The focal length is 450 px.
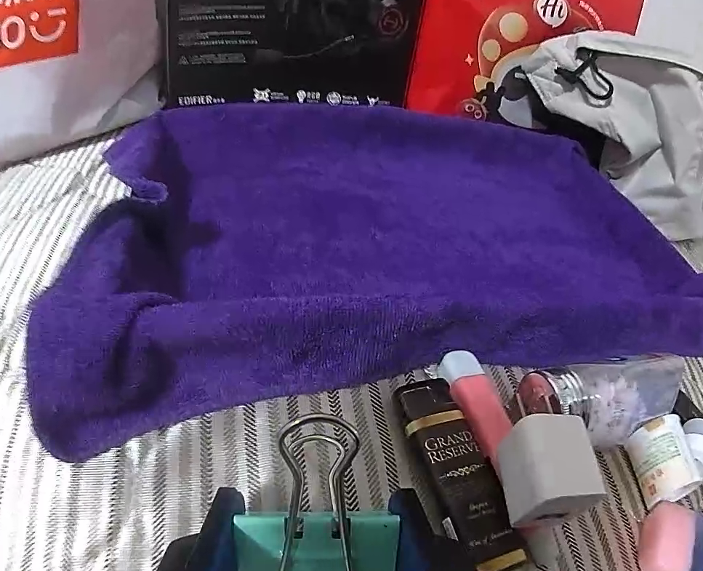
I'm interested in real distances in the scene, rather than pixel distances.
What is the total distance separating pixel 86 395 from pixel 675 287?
1.069ft

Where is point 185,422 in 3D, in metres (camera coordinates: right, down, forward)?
(-0.058, 0.047, 0.144)

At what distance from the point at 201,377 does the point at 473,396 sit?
0.319ft

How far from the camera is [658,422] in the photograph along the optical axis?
5.76 inches

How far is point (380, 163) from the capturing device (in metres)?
0.314

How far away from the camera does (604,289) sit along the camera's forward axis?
0.248 metres

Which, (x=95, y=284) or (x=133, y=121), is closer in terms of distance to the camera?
(x=95, y=284)

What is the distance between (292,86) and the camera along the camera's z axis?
36.9 centimetres

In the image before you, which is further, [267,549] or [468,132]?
[468,132]

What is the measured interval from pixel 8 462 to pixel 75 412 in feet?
0.144

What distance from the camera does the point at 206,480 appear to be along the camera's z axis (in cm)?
12.9

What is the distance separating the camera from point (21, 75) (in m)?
0.234

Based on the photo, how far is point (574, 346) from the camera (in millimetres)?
188

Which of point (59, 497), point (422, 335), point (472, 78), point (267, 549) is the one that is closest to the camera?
point (267, 549)

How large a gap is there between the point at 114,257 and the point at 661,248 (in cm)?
32.3

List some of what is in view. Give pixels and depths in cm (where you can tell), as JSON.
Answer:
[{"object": "clear jar", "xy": [613, 391]}, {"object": "dark Grand Reserve tube", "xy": [460, 470], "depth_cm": 13.5}, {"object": "grey block", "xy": [549, 463], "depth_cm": 11.4}, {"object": "pink-and-blue container", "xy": [683, 546], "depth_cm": 11.1}, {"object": "teal binder clip", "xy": [316, 561], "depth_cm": 9.0}, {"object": "purple towel", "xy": [358, 245], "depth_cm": 23.0}]

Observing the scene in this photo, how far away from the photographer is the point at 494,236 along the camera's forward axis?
264mm

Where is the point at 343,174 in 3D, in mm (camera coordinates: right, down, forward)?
(-4, -73, 290)
